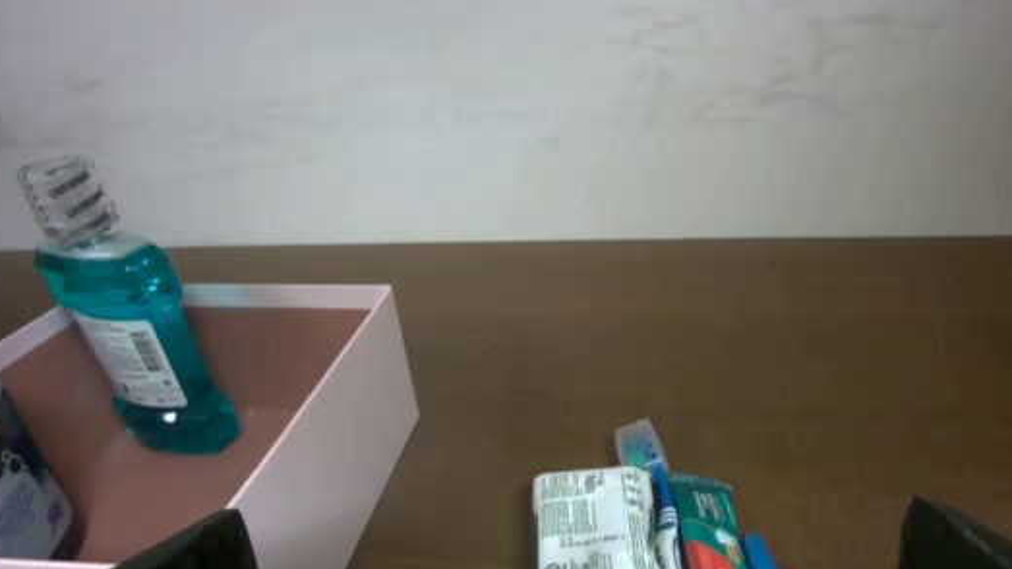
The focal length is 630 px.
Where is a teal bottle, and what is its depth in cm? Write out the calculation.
Position in the image: (109, 275)
Opposite edges: (45, 161), (209, 453)
Span in the image = √((209 - 45)² + (453 - 161)²) = 335 px
Real span ≈ 17.8 cm
Distance from the camera = focal length · real span / span in the image = 630 · 17.8 / 335 = 33.5 cm
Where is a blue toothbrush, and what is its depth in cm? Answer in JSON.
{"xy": [639, 448], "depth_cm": 34.3}
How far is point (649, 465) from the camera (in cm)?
32.9
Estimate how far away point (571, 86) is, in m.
0.560
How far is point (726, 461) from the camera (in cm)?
34.9
